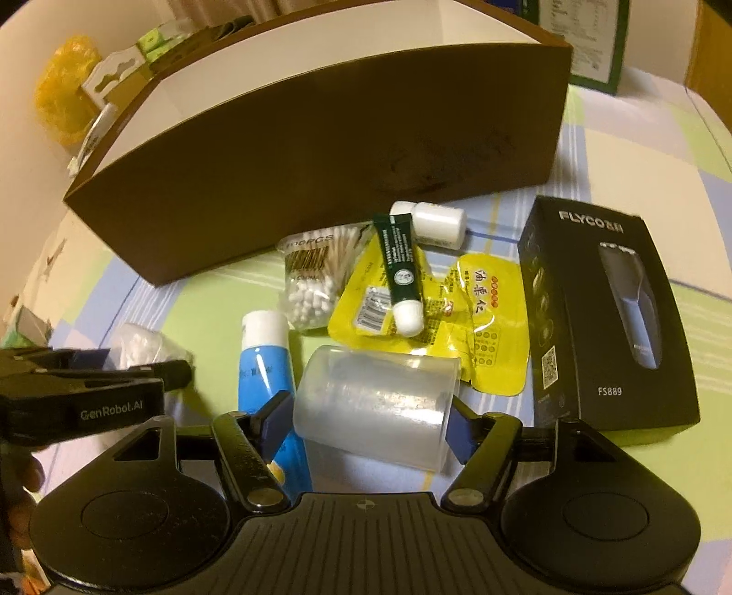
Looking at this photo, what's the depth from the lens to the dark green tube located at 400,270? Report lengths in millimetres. 178 millimetres
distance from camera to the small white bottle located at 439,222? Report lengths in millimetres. 200 millimetres
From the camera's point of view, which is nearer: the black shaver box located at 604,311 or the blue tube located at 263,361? The black shaver box
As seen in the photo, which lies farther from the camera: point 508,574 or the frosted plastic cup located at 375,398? The frosted plastic cup located at 375,398
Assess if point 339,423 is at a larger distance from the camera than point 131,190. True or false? False
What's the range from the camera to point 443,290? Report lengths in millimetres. 183 millimetres
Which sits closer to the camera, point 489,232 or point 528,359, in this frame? Point 528,359
